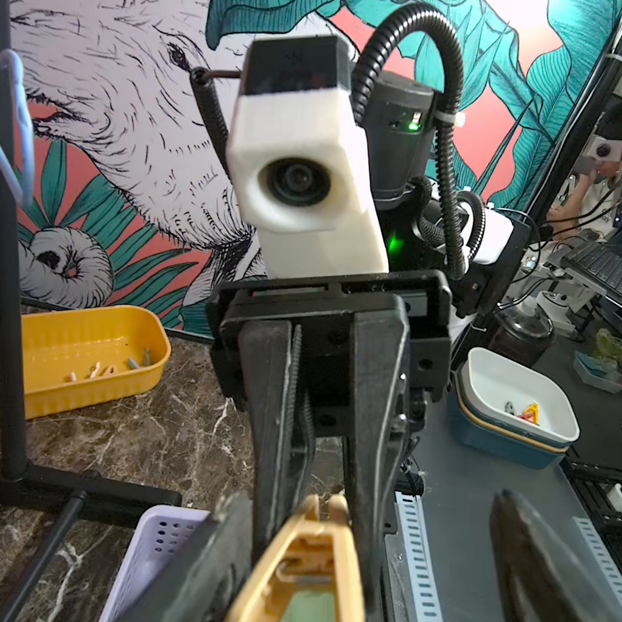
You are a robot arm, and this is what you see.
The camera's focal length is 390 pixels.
Question: What is the Euclidean distance from the gripper fingertips to the tan-orange plastic clothespin near (283, 576)?
Answer: 1 inch

